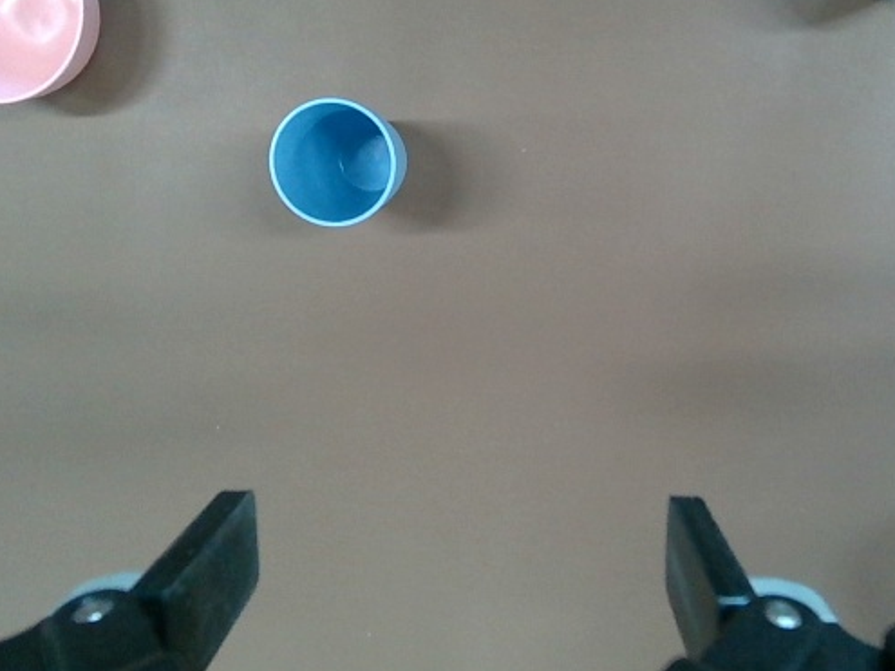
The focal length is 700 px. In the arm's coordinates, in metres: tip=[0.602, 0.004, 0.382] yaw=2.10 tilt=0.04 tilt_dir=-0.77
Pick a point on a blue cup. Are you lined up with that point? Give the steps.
Blue cup: at (335, 154)
Where the gripper would land: (513, 272)
Gap right in the picture ≈ -0.132 m
Gap up in the picture ≈ 0.093 m
Picture right, in the arm's axes = (cos(yaw), sin(yaw)) = (cos(2.10), sin(2.10)) = (-0.505, 0.863)
Picture up, in the arm's axes = (-sin(yaw), cos(yaw)) = (-0.863, -0.505)
Move = gap right × picture right + gap up × picture up = -0.132 × (-0.505, 0.863) + 0.093 × (-0.863, -0.505) = (-0.014, -0.161) m
Goal = tip + move = (0.602, 0.004) + (-0.014, -0.161) = (0.588, -0.157) m
Length of the move = √((-0.014)² + (-0.161)²) = 0.162 m
Lined up (within 0.02 m)? 0.162 ≥ 0.02, so no
